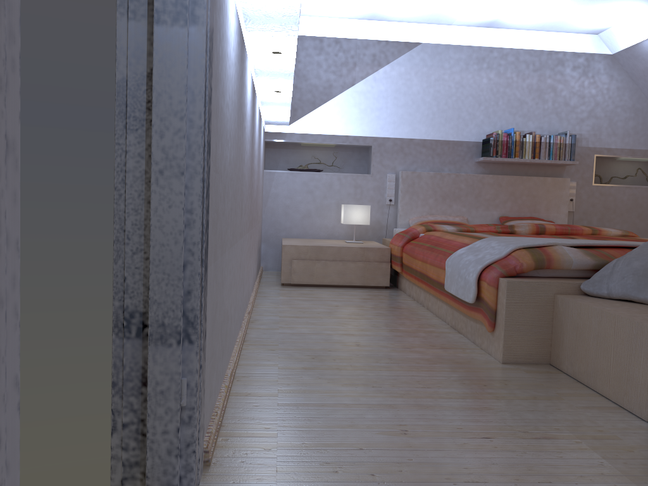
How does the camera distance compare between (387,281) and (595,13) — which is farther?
(595,13)

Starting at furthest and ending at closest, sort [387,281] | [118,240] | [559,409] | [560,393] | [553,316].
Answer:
[387,281]
[553,316]
[560,393]
[559,409]
[118,240]

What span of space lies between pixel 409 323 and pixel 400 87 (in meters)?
2.88

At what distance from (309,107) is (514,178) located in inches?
80.6

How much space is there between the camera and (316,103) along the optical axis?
525 centimetres

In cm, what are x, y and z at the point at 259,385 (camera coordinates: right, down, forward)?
(-23, 50, 199)

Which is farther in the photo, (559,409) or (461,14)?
(461,14)

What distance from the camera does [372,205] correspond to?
5.36 m

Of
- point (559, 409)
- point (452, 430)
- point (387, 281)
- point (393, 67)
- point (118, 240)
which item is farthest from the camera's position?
point (393, 67)

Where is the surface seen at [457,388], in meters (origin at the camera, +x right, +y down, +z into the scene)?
(0.48, 0.53, 2.03)

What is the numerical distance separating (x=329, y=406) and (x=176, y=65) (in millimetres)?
1145

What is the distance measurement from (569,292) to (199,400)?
175 cm

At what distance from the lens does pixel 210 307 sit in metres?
1.45

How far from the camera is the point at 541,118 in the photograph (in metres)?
5.42

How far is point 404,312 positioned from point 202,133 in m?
2.49

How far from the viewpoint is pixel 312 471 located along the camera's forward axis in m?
1.36

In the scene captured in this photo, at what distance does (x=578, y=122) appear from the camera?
5453 mm

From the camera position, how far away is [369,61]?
5.26 meters

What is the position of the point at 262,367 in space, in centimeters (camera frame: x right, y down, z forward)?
(-24, 49, 220)

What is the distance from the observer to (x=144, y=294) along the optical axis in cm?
123

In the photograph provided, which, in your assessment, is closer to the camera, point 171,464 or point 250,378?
point 171,464

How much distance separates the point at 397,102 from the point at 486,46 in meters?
1.01

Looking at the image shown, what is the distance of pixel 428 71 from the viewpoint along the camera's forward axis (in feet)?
17.4
